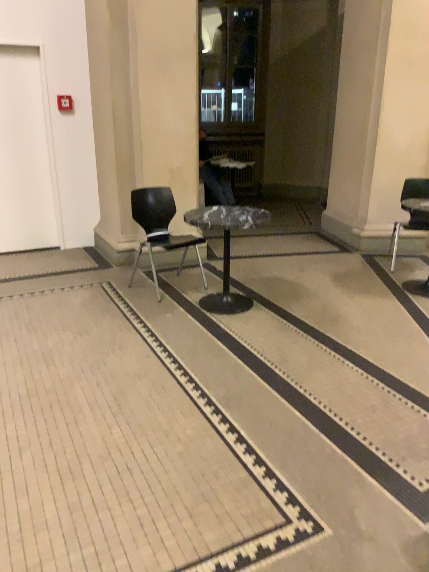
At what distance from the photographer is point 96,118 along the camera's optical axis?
4.43 m

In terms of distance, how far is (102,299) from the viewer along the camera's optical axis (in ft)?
12.3

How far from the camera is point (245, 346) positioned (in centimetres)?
304

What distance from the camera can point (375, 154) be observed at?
4914 mm

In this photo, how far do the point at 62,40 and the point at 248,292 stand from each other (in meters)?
3.08

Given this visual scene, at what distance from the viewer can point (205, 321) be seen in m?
3.38

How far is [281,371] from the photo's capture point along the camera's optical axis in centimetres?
275

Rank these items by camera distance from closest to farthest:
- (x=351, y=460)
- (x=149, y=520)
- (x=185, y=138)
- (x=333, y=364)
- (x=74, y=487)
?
(x=149, y=520) < (x=74, y=487) < (x=351, y=460) < (x=333, y=364) < (x=185, y=138)

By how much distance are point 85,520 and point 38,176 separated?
156 inches

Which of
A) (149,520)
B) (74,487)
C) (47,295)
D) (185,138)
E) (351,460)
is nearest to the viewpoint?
(149,520)

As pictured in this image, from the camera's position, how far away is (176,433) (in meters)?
2.21

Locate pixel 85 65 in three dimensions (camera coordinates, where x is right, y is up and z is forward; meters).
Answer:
(-1.28, 2.14, 4.72)

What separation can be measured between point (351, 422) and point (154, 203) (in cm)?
251

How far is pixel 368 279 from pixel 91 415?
9.31 feet

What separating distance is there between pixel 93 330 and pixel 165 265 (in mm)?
1470

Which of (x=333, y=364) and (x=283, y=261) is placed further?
(x=283, y=261)

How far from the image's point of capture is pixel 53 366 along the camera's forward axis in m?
2.80

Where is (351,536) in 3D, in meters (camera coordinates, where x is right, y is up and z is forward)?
(0.49, -0.91, 1.68)

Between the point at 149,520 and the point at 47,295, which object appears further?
the point at 47,295

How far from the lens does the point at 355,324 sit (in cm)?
339

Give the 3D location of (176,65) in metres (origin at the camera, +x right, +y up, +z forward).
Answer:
(-0.33, 1.90, 4.19)

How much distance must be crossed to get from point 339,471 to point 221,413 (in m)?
0.63
